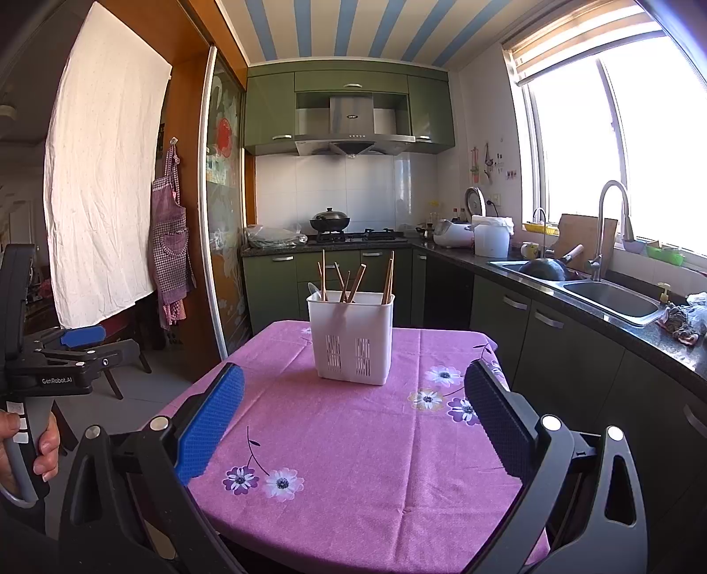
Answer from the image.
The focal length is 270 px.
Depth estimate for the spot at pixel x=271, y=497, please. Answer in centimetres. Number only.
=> 24.6
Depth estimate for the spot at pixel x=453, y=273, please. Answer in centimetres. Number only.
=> 138.0
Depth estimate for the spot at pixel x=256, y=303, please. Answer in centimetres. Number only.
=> 202.4
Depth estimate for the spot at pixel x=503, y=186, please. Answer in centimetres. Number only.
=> 158.6
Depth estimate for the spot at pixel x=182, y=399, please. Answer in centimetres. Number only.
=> 41.2
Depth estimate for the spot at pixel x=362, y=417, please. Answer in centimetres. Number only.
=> 39.5
